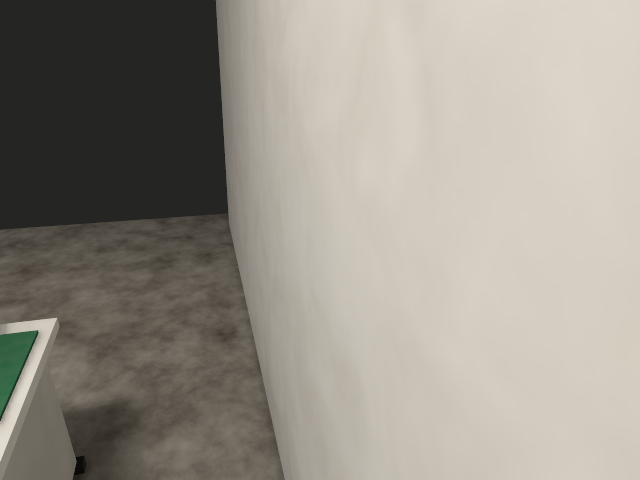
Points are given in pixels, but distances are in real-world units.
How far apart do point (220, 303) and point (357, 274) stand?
115.28 inches

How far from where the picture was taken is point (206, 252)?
445.6 centimetres

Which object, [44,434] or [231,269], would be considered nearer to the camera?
[44,434]

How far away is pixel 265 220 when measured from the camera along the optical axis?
2.20 metres

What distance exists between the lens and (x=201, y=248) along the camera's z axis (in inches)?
178.19

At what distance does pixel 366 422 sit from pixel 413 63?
0.71 metres

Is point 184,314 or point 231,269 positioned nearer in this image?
point 184,314

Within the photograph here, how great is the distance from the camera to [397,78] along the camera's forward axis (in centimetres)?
68.2

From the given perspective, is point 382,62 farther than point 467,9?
Yes

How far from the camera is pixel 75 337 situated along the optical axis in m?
3.27

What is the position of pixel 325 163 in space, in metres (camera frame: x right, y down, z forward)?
(0.013, -0.181, 1.099)

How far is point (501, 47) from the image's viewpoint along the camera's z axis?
0.45 metres

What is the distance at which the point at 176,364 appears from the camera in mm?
3058

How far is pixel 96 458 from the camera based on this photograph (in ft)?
7.91

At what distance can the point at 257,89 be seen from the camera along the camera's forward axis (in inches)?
82.01

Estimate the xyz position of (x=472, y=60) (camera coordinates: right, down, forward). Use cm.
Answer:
(16.4, -19.3, 49.9)

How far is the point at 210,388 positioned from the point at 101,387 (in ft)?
2.19

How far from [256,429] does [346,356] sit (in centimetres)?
178.5

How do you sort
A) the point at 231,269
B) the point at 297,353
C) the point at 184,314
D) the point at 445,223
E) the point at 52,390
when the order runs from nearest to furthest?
the point at 445,223, the point at 297,353, the point at 52,390, the point at 184,314, the point at 231,269

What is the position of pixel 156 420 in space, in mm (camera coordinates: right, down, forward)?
(-931, 1028, 2642)

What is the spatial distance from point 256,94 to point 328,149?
3.936ft

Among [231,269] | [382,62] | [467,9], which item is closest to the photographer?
[467,9]

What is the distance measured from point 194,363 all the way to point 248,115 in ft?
5.44
